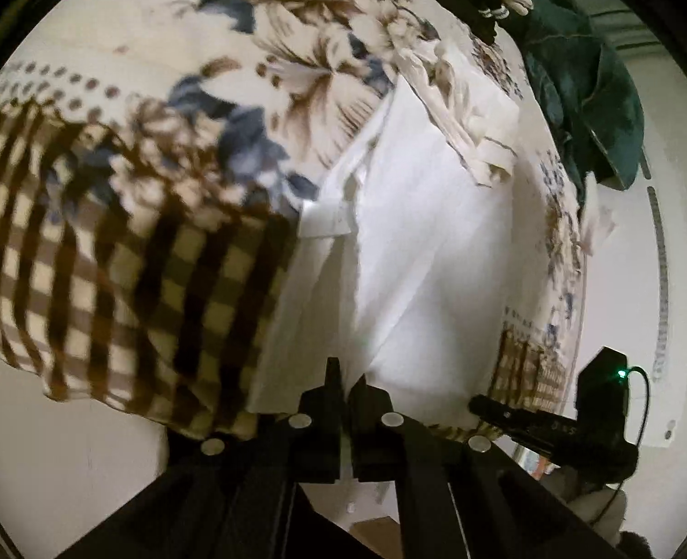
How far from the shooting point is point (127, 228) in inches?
4.81

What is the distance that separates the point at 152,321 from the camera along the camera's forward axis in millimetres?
128

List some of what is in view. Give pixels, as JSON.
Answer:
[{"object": "dark green garment", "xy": [586, 99]}, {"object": "white garment", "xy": [411, 253]}, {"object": "cream garment", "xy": [467, 116]}]

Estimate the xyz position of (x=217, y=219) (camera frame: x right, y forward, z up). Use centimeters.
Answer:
(-7.7, 15.6, 3.8)

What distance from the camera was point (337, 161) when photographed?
20.4cm

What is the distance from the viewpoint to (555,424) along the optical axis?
161 mm

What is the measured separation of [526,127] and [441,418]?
0.574 m

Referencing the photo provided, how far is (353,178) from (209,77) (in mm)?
144

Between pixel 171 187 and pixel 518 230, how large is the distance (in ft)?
1.445

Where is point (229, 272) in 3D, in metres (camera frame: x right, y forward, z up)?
(-0.068, 0.157, 0.004)

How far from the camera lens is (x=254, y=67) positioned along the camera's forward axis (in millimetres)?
174

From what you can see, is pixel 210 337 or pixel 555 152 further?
pixel 555 152

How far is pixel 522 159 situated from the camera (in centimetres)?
40.7

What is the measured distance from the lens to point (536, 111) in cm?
48.1

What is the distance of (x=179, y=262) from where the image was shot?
0.140 meters

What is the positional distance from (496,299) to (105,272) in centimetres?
38.3

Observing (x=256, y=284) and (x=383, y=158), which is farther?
(x=383, y=158)

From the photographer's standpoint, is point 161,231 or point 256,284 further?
point 256,284
